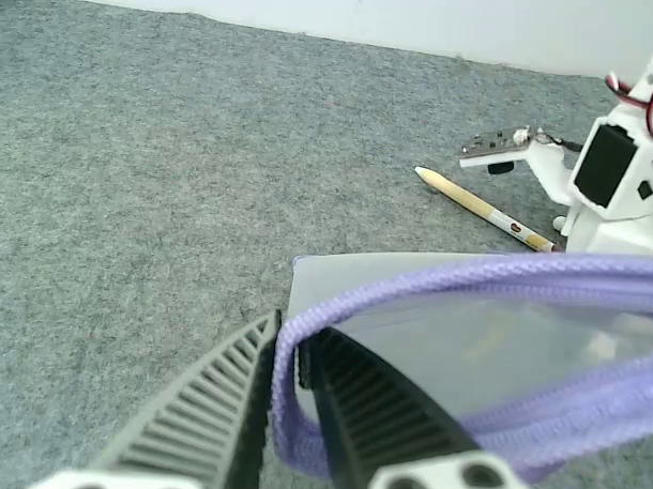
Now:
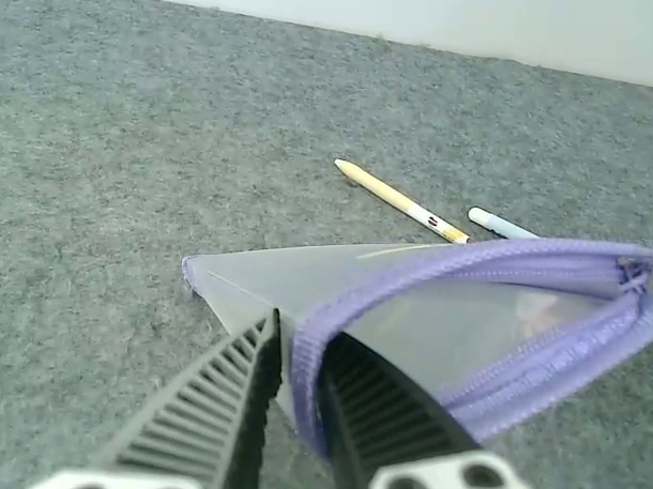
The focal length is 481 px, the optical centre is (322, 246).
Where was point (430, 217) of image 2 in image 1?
[513, 224]
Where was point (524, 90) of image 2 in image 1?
[609, 106]
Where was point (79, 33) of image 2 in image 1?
[182, 55]
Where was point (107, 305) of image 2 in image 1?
[200, 290]
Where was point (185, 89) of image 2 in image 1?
[274, 103]
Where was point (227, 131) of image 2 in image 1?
[312, 139]
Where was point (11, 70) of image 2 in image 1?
[124, 85]
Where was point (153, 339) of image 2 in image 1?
[241, 323]
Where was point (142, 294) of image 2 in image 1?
[232, 282]
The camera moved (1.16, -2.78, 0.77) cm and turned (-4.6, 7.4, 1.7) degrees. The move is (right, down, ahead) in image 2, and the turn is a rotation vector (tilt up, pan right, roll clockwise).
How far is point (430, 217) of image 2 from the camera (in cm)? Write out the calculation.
Match in image 1: (513, 224)
Lens distortion: small
Corrected for the turn = (513, 224) rotated by (4.6, -7.4, -1.7) degrees = (444, 182)
Shift in y = 182 - 217 = -35 px
Pixels from centre = 182 - 246 = -64 px
Depth = (focal length × move down - pixels from centre × move ahead) / shift = (481 × (-2.78) - (-64) × 0.77) / (-35) = (-1337.18 - (-49.28)) / (-35) = -1287.9 / (-35) = 36.8 cm
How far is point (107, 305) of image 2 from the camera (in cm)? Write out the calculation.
Match in image 1: (200, 290)
Lens distortion: small
Corrected for the turn = (200, 290) rotated by (4.6, -7.4, -1.7) degrees = (133, 257)
Shift in y = 257 - 305 = -48 px
Pixels from centre = 257 - 246 = 11 px
Depth = (focal length × move down - pixels from centre × move ahead) / shift = (481 × (-2.78) - 11 × 0.77) / (-48) = (-1337.18 - 8.47) / (-48) = -1345.65 / (-48) = 28.0 cm
